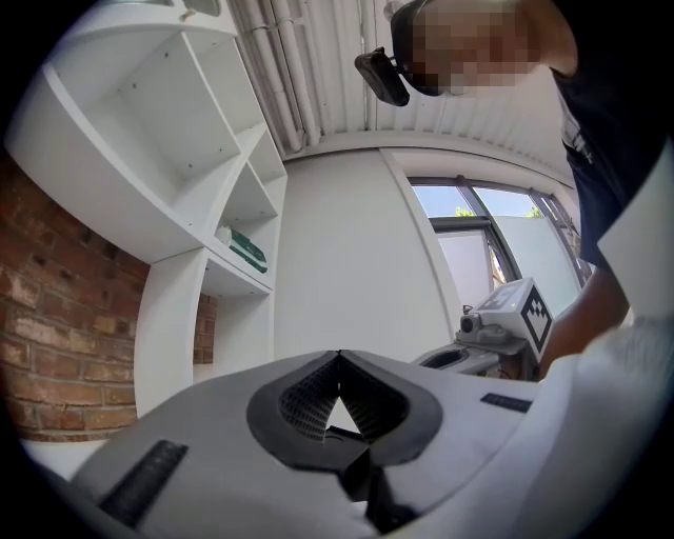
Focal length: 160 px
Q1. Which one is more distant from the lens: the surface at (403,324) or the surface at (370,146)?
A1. the surface at (370,146)

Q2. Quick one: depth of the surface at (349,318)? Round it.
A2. It's 80 centimetres away.

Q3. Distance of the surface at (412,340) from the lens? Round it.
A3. Close to 72 centimetres.

